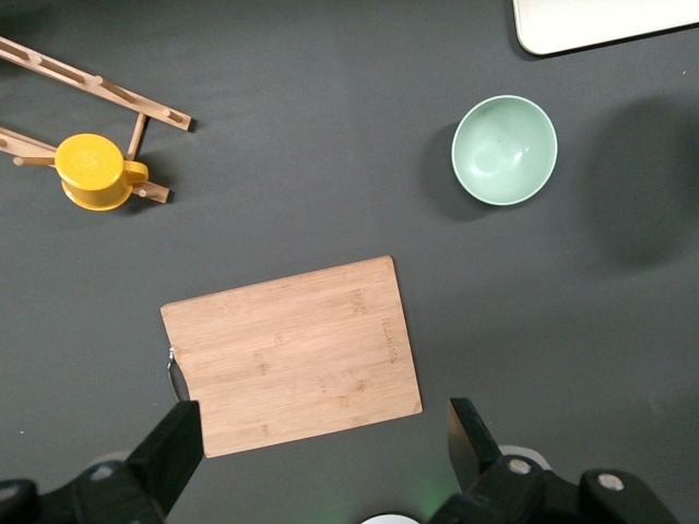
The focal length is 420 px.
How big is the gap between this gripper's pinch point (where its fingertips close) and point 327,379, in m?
0.46

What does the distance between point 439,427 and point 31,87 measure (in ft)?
2.41

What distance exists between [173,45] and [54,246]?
31.8cm

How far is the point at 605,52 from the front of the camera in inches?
22.12

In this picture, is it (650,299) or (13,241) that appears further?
(650,299)

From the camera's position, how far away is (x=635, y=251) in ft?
1.99

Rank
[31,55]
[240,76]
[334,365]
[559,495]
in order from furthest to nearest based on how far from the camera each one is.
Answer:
[334,365]
[240,76]
[31,55]
[559,495]

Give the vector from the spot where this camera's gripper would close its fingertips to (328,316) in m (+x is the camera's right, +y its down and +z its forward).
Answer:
(-0.024, 0.007, 0.433)

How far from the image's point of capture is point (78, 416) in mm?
623

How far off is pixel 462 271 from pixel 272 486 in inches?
17.23

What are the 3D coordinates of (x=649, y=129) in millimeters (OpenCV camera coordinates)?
(409, -189, 578)

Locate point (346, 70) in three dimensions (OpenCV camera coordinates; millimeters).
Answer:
(-8, -259, 557)

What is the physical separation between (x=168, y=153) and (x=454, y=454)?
556mm

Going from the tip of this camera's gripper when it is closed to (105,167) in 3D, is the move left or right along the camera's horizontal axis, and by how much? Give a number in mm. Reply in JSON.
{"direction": "left", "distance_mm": 269}

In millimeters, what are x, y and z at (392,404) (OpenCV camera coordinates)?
(59, 204, 624)

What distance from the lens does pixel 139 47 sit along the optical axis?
54.5 centimetres

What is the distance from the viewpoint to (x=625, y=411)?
2.118 feet

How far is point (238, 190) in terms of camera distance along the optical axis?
0.58 m

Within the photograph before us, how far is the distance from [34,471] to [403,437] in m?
0.56

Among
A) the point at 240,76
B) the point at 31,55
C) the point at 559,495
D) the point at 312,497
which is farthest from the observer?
the point at 312,497

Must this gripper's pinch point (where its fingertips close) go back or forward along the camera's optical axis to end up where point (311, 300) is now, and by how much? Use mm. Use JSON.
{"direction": "forward", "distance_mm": 428}

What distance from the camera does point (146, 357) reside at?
2.005ft

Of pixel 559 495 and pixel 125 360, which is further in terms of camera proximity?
pixel 125 360

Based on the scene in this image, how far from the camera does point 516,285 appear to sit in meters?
0.61

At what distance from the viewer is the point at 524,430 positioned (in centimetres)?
64.6

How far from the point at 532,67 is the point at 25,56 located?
0.62m

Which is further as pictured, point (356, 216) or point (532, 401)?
point (532, 401)
